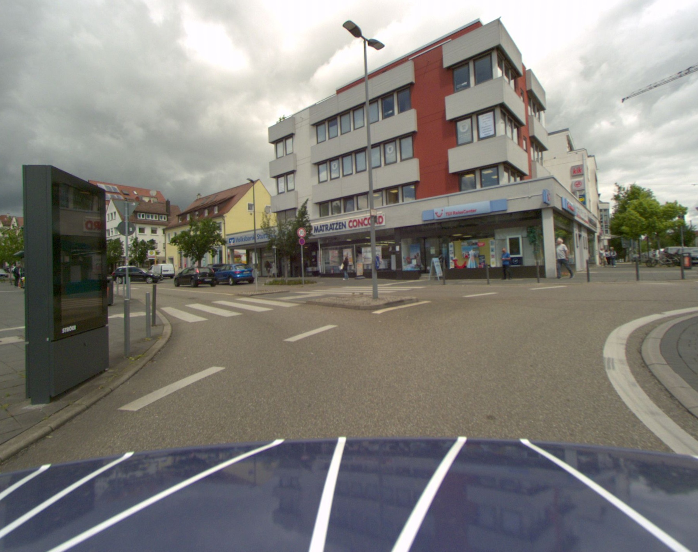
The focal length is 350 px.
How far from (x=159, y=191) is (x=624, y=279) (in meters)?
80.8

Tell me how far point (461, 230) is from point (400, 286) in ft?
18.5

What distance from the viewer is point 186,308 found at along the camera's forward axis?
43.3ft

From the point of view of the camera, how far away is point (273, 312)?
436 inches

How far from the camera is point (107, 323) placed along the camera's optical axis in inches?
397

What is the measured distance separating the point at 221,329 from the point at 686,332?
953 cm

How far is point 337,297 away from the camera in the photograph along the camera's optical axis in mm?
13805

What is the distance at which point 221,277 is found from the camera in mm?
27241

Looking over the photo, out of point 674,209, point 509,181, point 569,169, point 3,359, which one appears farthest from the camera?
point 569,169

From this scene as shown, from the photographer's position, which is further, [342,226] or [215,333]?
[342,226]

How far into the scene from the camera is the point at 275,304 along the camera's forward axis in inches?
506

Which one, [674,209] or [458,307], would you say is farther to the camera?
[674,209]

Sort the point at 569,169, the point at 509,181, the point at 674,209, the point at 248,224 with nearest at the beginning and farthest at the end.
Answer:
the point at 509,181, the point at 674,209, the point at 569,169, the point at 248,224

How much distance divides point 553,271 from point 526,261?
1592 mm

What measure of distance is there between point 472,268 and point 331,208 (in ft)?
48.2

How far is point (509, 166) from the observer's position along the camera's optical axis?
22369mm

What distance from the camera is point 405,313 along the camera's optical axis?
31.5 feet

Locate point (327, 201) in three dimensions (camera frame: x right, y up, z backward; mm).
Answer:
(-1952, 6606, -30878)

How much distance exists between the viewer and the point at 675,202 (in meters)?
25.1

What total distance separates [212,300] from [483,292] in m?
11.3

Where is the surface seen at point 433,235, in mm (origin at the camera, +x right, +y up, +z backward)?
(5184, 2486, -21737)

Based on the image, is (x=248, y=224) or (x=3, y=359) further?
(x=248, y=224)

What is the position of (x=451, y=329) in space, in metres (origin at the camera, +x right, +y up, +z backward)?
(2.15, -1.12, -7.54)
